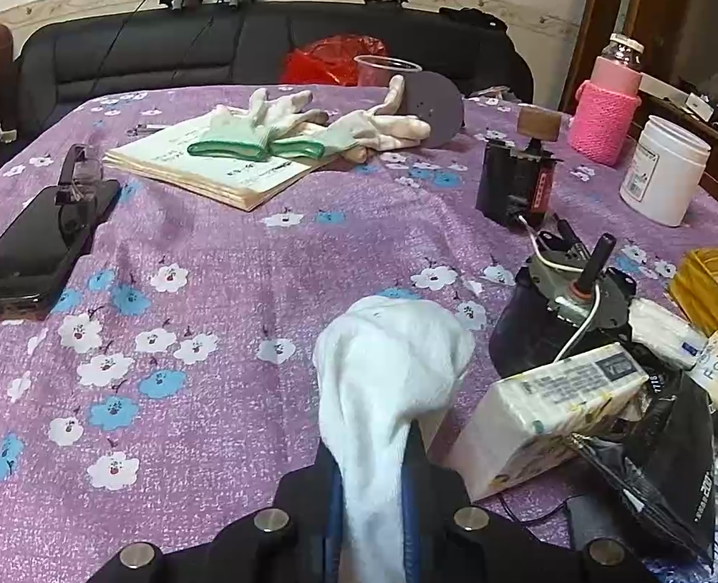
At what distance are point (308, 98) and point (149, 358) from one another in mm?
365

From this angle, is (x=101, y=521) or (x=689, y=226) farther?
(x=689, y=226)

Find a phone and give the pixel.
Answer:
(29,245)

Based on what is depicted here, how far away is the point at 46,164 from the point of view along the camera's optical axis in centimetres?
34.3

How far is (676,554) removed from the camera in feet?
0.35

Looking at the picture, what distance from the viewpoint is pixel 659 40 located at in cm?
109.9

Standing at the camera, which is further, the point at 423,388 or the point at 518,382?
the point at 518,382

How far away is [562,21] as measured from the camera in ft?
4.98

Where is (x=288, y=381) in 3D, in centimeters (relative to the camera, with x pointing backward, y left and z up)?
(-19.3, 3.2, -4.0)

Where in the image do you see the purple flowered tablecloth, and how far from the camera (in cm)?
[157, 353], 19.5 cm

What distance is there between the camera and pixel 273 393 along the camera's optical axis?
0.612ft

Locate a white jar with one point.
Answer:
[663, 169]

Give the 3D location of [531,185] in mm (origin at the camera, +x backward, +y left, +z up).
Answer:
(-305, -128, 81)

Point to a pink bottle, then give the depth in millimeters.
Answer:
(605,109), 479 millimeters

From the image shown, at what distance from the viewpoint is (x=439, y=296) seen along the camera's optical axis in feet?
0.81

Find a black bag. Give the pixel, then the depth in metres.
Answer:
[651, 446], 0.124 metres

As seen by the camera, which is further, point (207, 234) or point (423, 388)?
point (207, 234)

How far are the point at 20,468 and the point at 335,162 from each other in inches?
13.19

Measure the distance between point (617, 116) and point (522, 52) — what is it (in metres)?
1.43

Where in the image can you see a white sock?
(388, 380)

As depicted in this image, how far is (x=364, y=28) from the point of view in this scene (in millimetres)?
1293

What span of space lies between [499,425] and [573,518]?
0.188 feet

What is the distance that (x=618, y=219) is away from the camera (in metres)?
0.38
